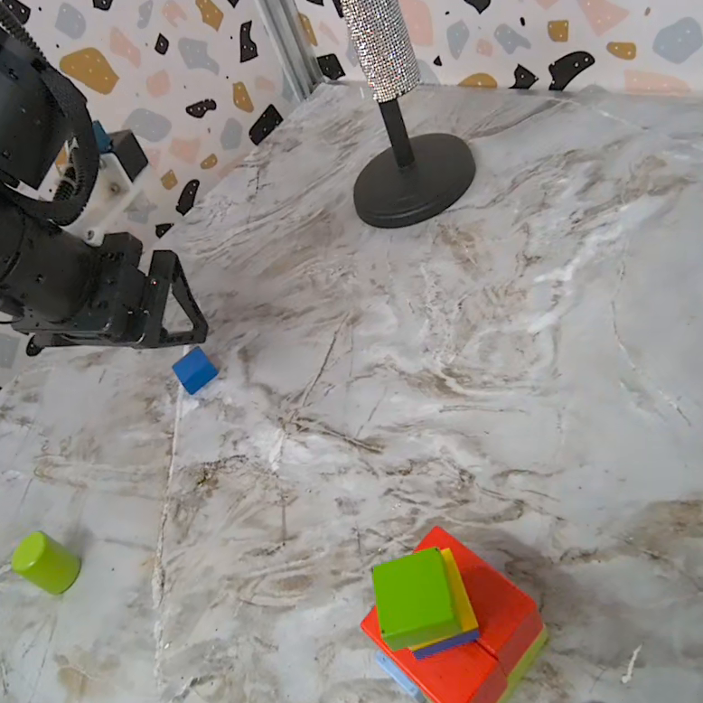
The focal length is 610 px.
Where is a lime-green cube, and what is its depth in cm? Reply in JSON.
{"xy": [413, 597], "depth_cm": 24.0}
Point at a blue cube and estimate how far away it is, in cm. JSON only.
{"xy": [193, 370], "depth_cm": 51.5}
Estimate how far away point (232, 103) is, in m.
0.805
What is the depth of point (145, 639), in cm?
39.1
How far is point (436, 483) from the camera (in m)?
0.373
